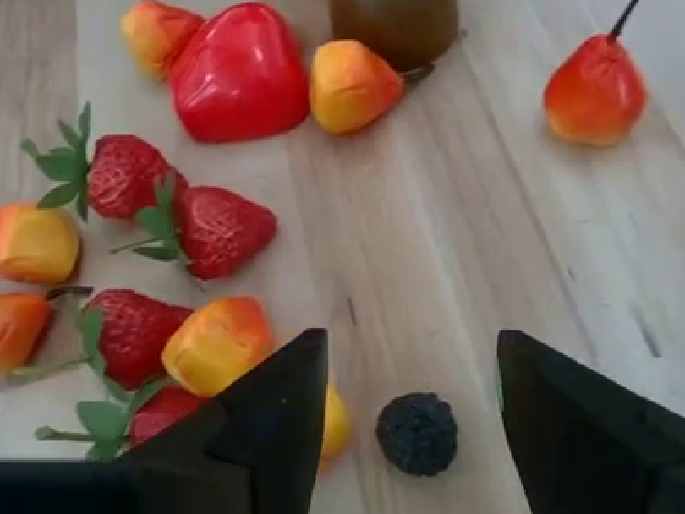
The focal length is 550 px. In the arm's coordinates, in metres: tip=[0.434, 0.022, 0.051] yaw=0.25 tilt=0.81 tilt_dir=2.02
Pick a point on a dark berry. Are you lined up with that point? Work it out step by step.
Dark berry: pixel (418, 426)
Spot straight below the gripper: (433, 395)
Offset right in the picture ≈ -0.003 m
Offset up in the picture ≈ -0.009 m
Picture right, in the arm's axes = (cos(yaw), sin(yaw)) = (cos(0.25), sin(0.25)) = (0.969, 0.247)
Picture up, in the arm's axes = (-sin(yaw), cos(yaw)) = (-0.247, 0.969)
Move = offset right × picture right + offset up × picture up = -0.003 × (0.969, 0.247) + (-0.009) × (-0.247, 0.969) = (-0.001, -0.009) m
Goal = tip + move = (0.434, 0.022) + (-0.001, -0.009) = (0.433, 0.013) m
Length of the move = √((-0.001)² + (-0.009)²) = 0.009 m
Lined up (within 0.02 m)? 0.009 < 0.02, so yes
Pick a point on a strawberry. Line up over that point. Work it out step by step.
Strawberry: pixel (107, 185)
Spot straight below the gripper: (433, 395)
Offset right in the picture ≈ -0.108 m
Offset up in the picture ≈ 0.073 m
Picture right, in the arm's axes = (cos(yaw), sin(yaw)) = (cos(0.25), sin(0.25)) = (0.969, 0.247)
Picture up, in the arm's axes = (-sin(yaw), cos(yaw)) = (-0.247, 0.969)
Move = offset right × picture right + offset up × picture up = -0.108 × (0.969, 0.247) + 0.073 × (-0.247, 0.969) = (-0.123, 0.044) m
Goal = tip + move = (0.434, 0.022) + (-0.123, 0.044) = (0.311, 0.066) m
Length of the move = √((-0.123)² + 0.044²) = 0.131 m
Already lined up (within 0.02 m)? 0.131 ≥ 0.02, so no
